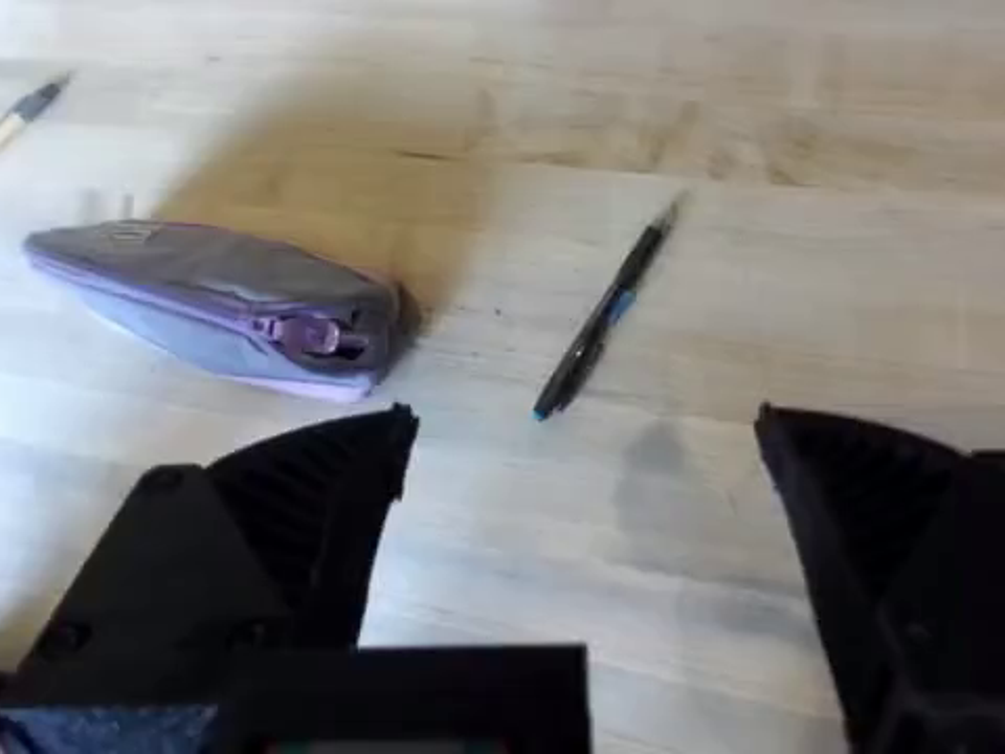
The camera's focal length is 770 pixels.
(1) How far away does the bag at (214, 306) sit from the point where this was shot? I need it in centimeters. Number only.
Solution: 40.2
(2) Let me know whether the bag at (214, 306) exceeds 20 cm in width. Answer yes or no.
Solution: No.
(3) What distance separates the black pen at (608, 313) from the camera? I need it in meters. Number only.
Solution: 0.447
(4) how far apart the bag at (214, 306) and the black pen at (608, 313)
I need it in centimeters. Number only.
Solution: 21.3
